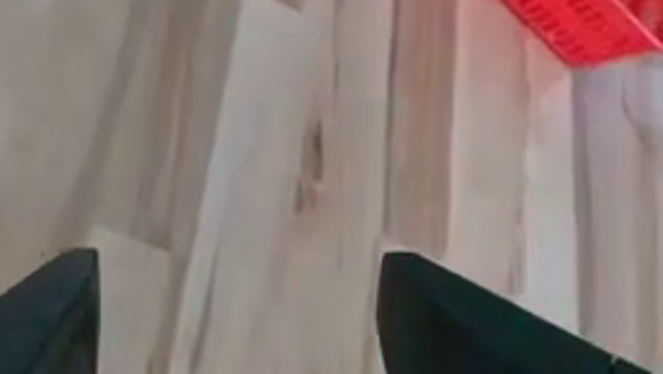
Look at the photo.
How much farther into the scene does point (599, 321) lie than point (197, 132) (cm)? around 11.4 cm
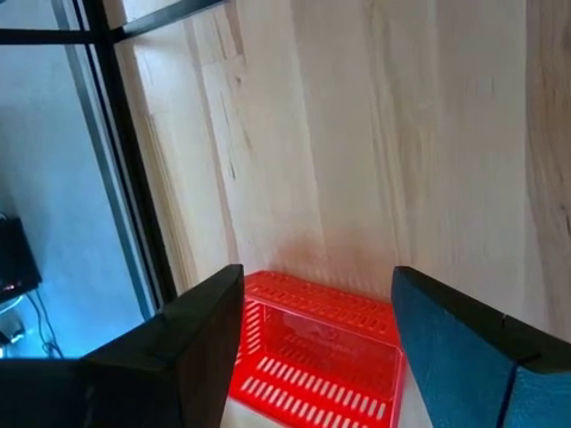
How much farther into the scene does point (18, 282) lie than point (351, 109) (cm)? around 179.9 cm
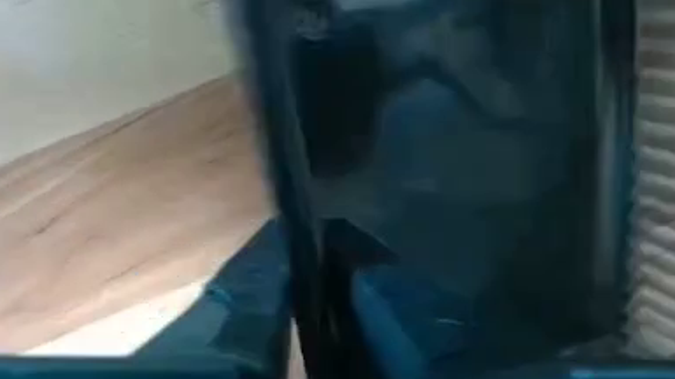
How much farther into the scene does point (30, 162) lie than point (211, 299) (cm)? around 4.4 cm
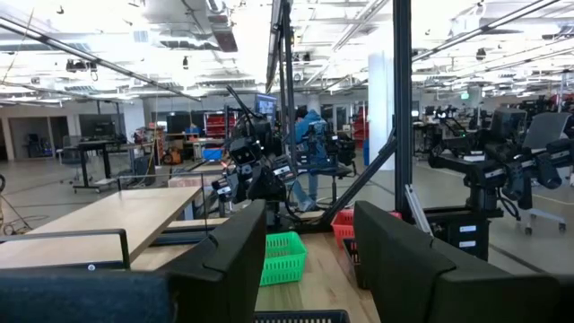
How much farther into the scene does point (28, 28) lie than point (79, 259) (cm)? around 308.0 cm
